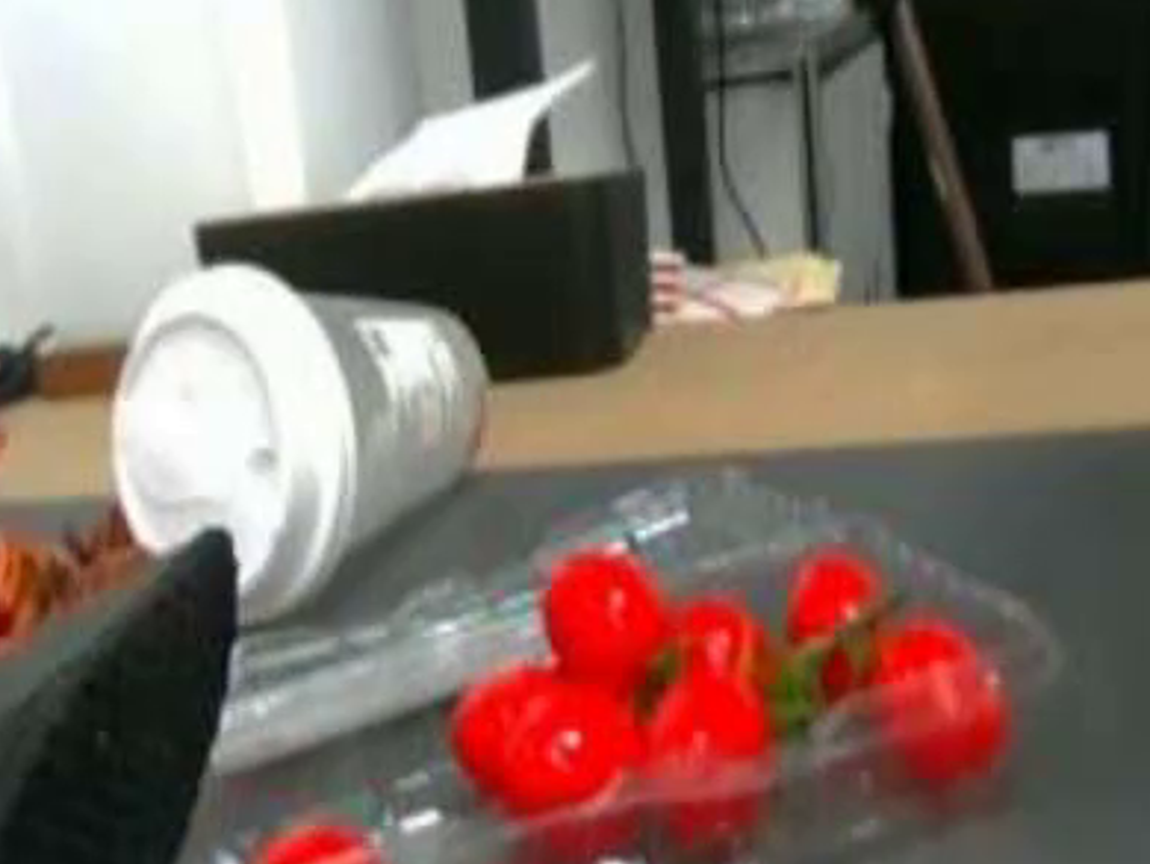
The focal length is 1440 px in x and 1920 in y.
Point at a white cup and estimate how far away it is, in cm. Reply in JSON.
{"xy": [284, 420], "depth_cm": 45.5}
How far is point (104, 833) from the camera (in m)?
0.100
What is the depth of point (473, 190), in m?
0.768
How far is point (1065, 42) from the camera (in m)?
2.658
